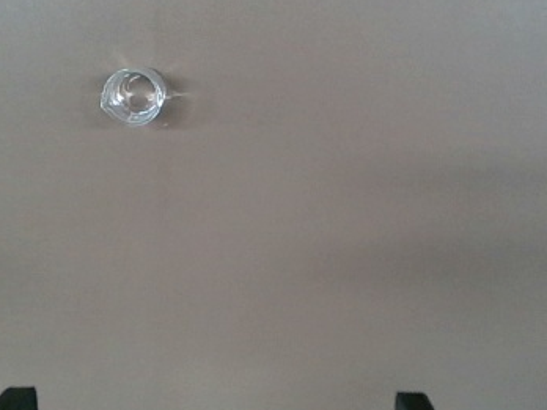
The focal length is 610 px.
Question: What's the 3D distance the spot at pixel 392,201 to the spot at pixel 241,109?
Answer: Best guess: 0.175 m.

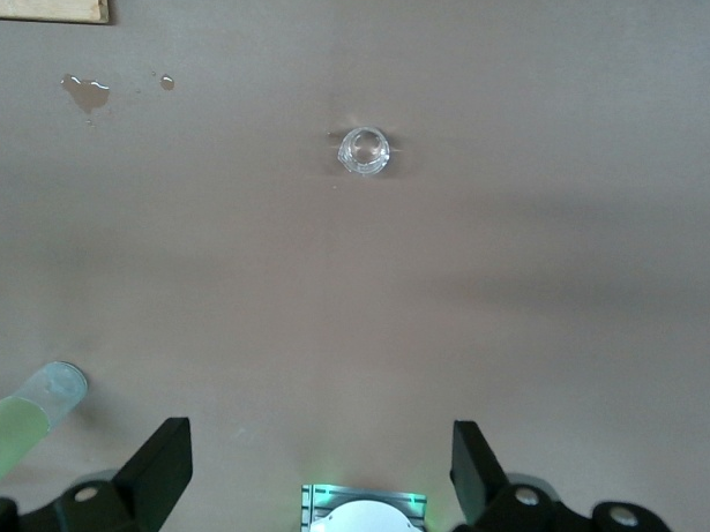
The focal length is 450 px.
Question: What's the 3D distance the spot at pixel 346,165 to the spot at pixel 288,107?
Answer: Best guess: 0.090 m.

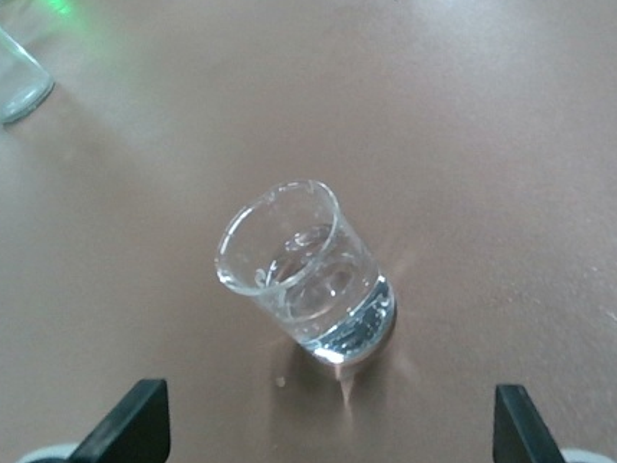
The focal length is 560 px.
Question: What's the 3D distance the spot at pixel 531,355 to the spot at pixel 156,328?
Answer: Best guess: 0.183 m.

